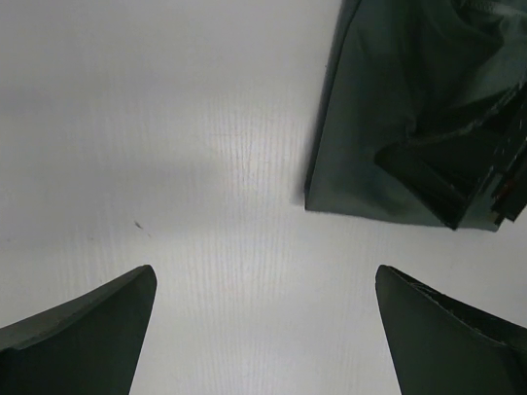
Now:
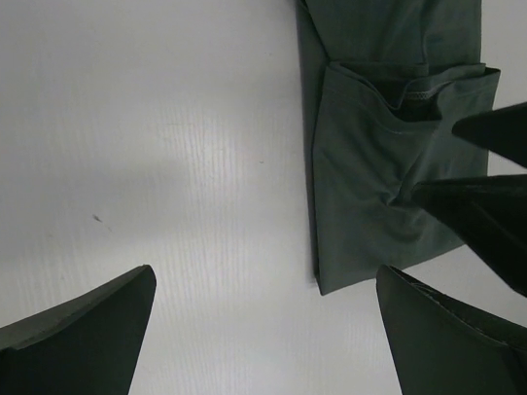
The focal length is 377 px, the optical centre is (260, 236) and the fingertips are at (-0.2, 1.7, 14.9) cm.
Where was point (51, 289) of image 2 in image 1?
[88, 278]
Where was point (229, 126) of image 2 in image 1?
[277, 139]
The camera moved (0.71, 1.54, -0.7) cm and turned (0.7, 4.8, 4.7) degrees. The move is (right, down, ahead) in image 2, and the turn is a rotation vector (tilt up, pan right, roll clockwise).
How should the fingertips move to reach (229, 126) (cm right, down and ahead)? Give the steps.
In image 1: (277, 139)
Lens distortion: small
Without the rotation = (277, 139) rotated by (-0.7, -4.8, -4.7) degrees = (238, 144)
Disparity in y = 144 − 126 = 18 px
Pixels from centre = 144 − 236 = -92 px
Depth = (focal length × move down − pixels from centre × move ahead) ÷ disparity = (377 × 1.54 − (-92) × (-0.7)) ÷ 18 = (580.58 − 64.4) ÷ 18 = 516.18 ÷ 18 = 28.7 cm
Right of the camera = (x − centre x) × depth ÷ focal length = (229 − 260) × 28.7 ÷ 377 = -2.4 cm
Down from the camera = (y − centre y) × depth ÷ focal length = (126 − 236) × 28.7 ÷ 377 = -8.4 cm
Offset = (right, down, depth) − fingertips = (-2.4, -8.4, 28.7) − (-0.2, 1.7, 14.9) = (-2.2, -10.1, 13.8) cm
Is that point where the fingertips would close? no
